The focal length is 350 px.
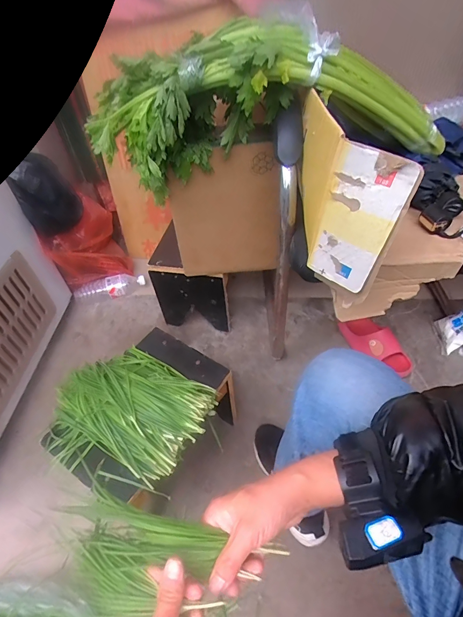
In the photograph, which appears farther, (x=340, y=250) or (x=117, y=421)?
(x=117, y=421)

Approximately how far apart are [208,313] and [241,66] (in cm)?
63.4

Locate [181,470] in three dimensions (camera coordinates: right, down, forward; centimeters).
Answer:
(-11.1, 35.7, 76.9)

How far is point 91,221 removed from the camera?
1.043 m

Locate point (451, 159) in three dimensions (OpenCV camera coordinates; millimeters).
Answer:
(465, -314, 735)

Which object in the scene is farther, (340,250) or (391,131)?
(391,131)

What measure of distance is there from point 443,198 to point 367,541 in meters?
0.589

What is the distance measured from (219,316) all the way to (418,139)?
2.050ft

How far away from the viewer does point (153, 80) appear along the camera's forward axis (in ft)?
1.648

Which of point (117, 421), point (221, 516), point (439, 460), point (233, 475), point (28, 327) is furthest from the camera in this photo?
point (28, 327)

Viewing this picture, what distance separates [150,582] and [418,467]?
0.813 ft

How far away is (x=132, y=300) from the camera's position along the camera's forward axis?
45.45 inches

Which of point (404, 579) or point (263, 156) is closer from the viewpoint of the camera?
point (404, 579)

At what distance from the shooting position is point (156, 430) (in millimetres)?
556

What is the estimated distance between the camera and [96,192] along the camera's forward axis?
117.9 centimetres

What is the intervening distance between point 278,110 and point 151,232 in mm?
750

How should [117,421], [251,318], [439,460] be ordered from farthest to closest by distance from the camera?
[251,318] > [117,421] > [439,460]

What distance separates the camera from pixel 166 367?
0.669 meters

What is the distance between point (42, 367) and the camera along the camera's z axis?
99.2 centimetres

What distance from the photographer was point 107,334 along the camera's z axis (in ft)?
3.521

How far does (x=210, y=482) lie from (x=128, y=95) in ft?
2.502

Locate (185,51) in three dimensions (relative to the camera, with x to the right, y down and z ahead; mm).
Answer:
(-68, -375, 508)

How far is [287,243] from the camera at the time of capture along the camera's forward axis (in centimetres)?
65.0
